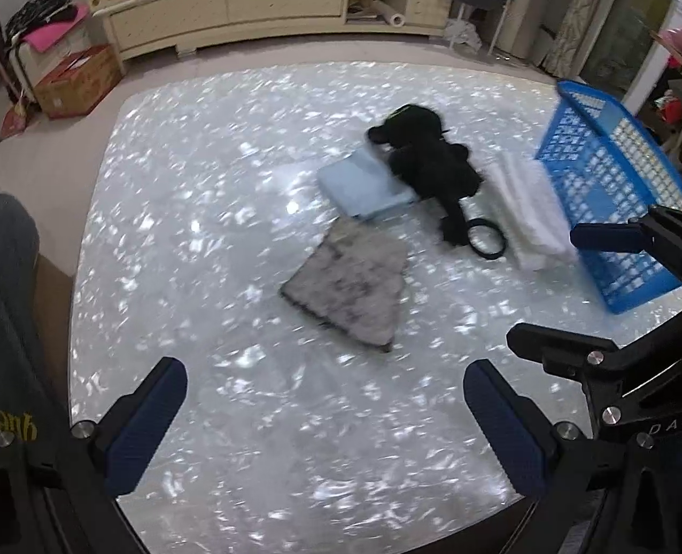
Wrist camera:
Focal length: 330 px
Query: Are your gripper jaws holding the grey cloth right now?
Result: No, they aren't.
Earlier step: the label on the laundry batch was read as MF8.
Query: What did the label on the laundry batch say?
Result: The laundry batch label said MF8.
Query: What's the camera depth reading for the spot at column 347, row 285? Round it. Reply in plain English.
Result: Roughly 25 centimeters from the viewpoint.
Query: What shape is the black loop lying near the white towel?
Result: It is a round ring.
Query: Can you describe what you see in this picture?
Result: A shiny white table holds a grey cloth, a light blue cloth, a black plush-looking item, a black ring, a white towel and a blue plastic basket, with dark gripper parts at the edges.
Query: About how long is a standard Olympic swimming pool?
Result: An Olympic swimming pool is 50 metres long.
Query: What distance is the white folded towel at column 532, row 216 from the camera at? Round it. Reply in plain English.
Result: Somewhere near 28 centimeters.
